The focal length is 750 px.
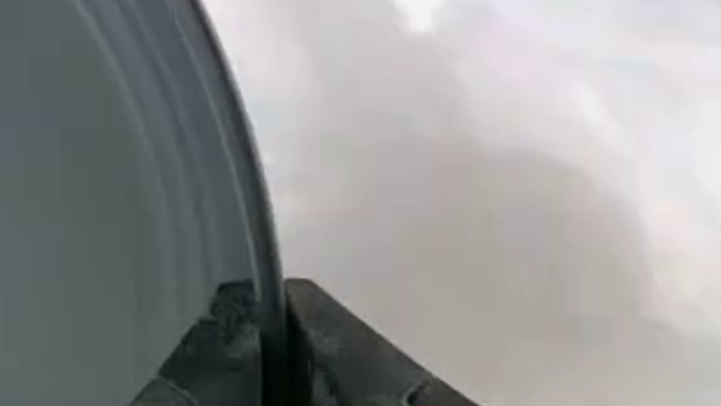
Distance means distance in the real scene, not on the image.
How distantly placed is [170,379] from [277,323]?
0.067 ft

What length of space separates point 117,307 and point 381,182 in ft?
0.420

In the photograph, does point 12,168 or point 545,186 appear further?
point 545,186

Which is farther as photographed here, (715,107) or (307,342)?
(715,107)

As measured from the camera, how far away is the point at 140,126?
111mm

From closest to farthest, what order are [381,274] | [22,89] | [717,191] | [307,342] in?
1. [307,342]
2. [22,89]
3. [717,191]
4. [381,274]

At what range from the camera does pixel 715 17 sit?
0.204 meters

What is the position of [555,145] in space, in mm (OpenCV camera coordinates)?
(51, -16, 217)

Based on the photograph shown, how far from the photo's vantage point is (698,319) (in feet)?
0.646

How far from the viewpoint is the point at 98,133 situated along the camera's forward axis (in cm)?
11.4

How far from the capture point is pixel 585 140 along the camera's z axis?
214 mm

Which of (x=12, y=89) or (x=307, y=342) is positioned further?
(x=12, y=89)

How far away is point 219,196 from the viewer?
10.9 cm

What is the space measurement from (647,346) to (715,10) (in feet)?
0.279

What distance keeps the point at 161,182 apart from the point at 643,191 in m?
0.137

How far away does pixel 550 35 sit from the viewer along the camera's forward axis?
221mm

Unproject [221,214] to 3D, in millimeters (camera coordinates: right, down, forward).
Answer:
(-21, 2, 110)

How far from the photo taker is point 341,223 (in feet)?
0.791

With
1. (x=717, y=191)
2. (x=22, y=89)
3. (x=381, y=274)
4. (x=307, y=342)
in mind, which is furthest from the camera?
(x=381, y=274)

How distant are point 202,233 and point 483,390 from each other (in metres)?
0.126

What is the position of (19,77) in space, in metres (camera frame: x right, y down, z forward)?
(-0.055, -0.020, 0.114)

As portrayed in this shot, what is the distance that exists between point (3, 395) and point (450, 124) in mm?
149

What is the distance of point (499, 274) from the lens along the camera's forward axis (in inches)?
8.61
